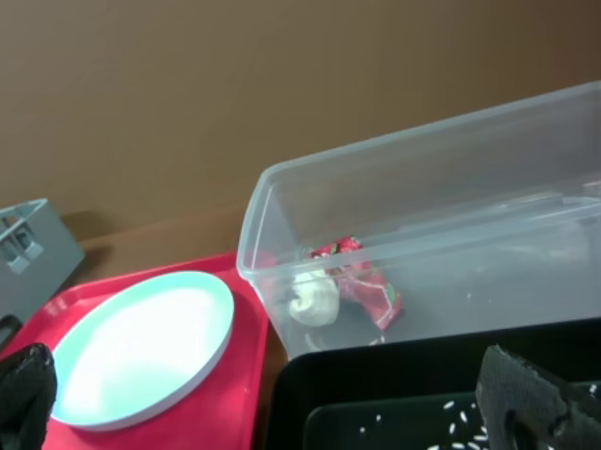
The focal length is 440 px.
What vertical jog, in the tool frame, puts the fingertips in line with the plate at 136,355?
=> down 225 mm
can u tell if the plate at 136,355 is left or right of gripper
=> left
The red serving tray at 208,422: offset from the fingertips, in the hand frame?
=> left 42 mm, down 202 mm and forward 150 mm
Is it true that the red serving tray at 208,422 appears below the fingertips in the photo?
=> yes
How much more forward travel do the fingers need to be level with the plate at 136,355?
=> ~239 mm
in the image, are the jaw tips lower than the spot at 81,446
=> no
